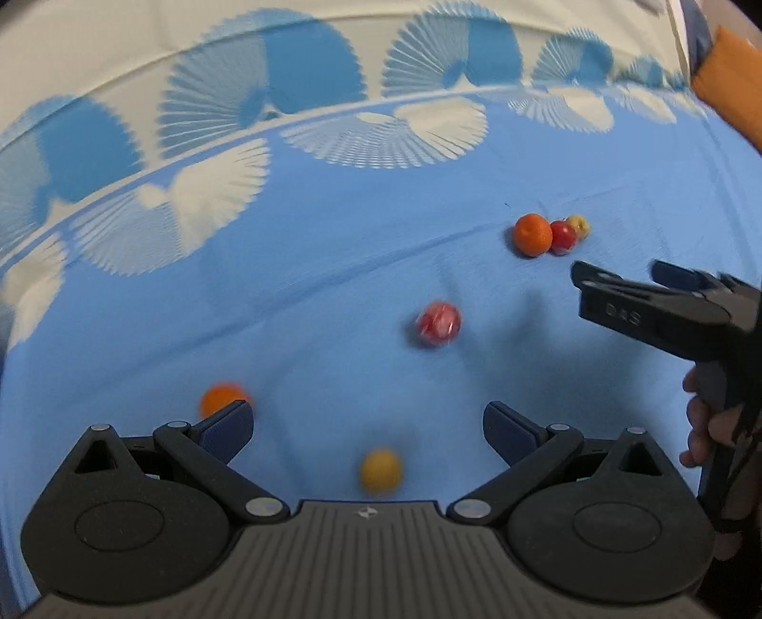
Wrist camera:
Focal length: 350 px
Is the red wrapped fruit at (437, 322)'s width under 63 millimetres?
Yep.
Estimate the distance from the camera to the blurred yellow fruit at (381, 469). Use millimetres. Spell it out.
One hundred ninety-four millimetres.
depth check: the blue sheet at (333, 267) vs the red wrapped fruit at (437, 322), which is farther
The blue sheet.
